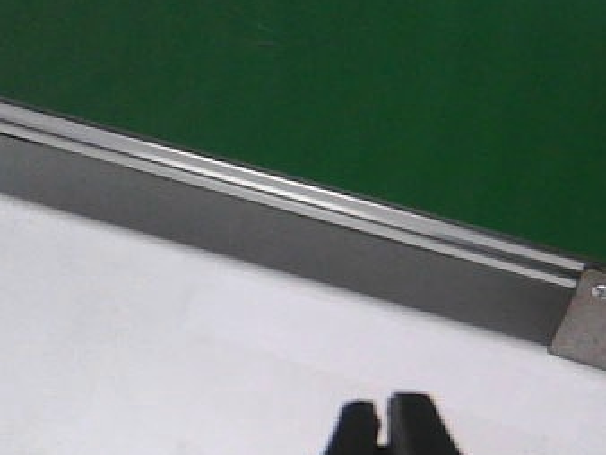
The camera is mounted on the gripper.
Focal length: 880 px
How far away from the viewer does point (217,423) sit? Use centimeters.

34.4 centimeters

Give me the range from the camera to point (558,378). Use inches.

13.6 inches

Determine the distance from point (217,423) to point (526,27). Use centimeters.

20.0 centimeters

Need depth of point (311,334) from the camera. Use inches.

14.3 inches

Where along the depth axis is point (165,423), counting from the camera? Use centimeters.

34.5 centimeters

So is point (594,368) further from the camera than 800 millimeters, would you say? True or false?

false

